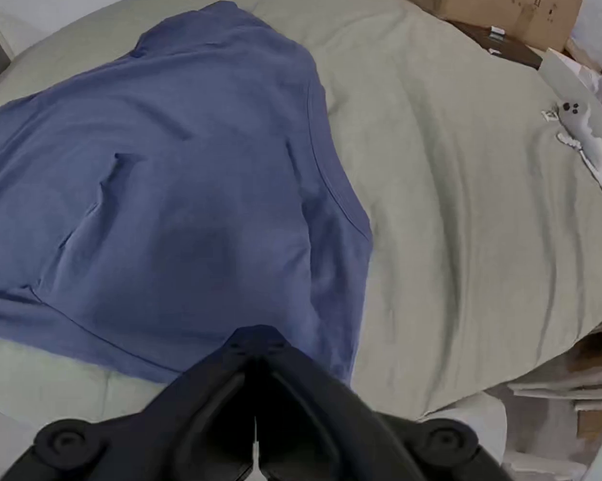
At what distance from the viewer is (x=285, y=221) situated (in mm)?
184

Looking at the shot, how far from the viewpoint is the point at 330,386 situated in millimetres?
72

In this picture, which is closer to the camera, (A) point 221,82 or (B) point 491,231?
(B) point 491,231

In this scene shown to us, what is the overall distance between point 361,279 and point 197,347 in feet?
0.361

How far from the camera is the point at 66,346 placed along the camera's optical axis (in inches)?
5.46

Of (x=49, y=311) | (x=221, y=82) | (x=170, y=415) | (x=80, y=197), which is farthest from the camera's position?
(x=221, y=82)

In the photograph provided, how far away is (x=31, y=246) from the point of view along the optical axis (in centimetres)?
16.1

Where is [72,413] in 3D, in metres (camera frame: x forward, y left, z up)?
(0.121, 0.152, -0.131)

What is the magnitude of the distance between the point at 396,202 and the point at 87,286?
0.789 ft

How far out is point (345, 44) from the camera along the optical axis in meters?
0.314

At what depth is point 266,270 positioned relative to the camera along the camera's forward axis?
6.65 inches

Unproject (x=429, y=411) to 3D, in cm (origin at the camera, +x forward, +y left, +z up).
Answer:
(14.4, -8.6, -10.8)

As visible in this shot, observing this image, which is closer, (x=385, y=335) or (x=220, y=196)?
(x=385, y=335)

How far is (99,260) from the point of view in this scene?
6.43 inches

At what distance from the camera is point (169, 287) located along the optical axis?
16.2 cm

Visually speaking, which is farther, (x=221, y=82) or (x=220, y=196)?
(x=221, y=82)

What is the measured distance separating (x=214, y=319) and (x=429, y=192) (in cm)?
18.8

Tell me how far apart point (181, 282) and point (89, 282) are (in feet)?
0.247

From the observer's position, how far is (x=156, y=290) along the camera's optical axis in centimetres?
16.1

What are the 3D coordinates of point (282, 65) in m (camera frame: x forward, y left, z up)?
(0.257, 0.014, 0.190)

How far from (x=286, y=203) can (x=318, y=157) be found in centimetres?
5.1

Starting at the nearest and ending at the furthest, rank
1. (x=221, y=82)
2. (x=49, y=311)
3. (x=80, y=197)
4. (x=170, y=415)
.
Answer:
(x=170, y=415) < (x=49, y=311) < (x=80, y=197) < (x=221, y=82)

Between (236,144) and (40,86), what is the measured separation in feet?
1.760
